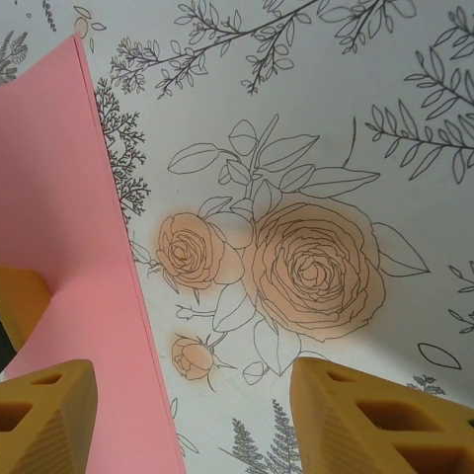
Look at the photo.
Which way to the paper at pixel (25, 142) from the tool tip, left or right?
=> left
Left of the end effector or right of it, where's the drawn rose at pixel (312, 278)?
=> right
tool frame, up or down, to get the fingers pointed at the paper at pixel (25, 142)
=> up
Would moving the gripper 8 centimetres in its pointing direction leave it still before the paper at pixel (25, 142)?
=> yes
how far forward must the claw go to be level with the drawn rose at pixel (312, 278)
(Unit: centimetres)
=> 2.2 centimetres
